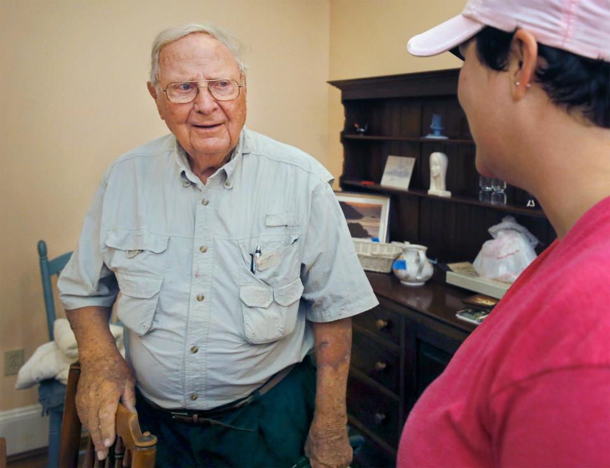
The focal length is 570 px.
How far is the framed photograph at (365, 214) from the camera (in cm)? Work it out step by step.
Edge pixels: (337, 198), (389, 198)
Actual size ~ 26.3 cm
Apparent size = 389 - 337 = 52 px
Depth = focal length * actual size / apparent size = 570 * 26.3 / 52 = 288.3 cm
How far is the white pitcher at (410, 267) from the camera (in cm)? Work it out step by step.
Edge pixels: (412, 244), (412, 286)
Actual size ~ 18.0 cm
Apparent size = 286 - 244 = 42 px
Depth = focal length * actual size / apparent size = 570 * 18.0 / 42 = 244.3 cm
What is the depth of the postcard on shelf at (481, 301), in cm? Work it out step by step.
Edge pixels: (465, 298), (496, 303)
Actual size ~ 11.5 cm
Apparent size = sqrt((496 - 465)**2 + (303 - 298)**2) = 31 px
Depth = focal length * actual size / apparent size = 570 * 11.5 / 31 = 211.5 cm
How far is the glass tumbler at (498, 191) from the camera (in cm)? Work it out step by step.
Edge pixels: (499, 179), (498, 204)
Actual size ~ 10.1 cm
Apparent size = sqrt((499 - 498)**2 + (204 - 179)**2) = 25 px
Depth = focal length * actual size / apparent size = 570 * 10.1 / 25 = 230.3 cm
